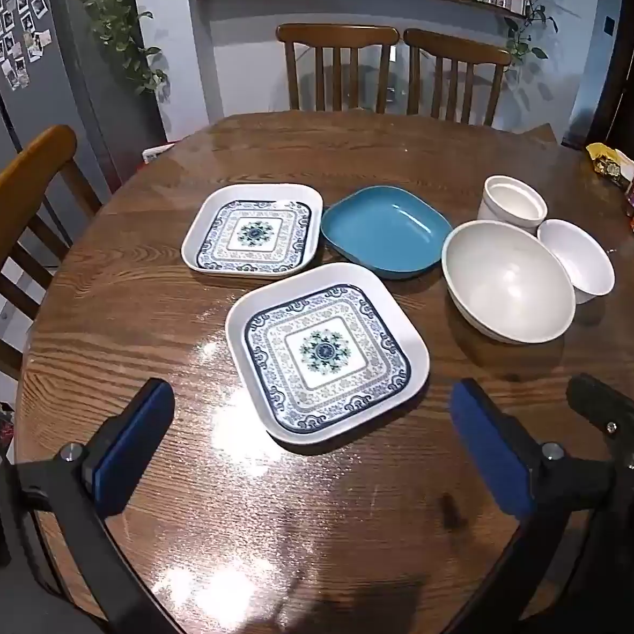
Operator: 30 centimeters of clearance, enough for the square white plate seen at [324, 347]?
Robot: yes
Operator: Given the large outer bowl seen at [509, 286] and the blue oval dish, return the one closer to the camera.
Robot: the large outer bowl
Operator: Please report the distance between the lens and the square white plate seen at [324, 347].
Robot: 27.4 centimeters
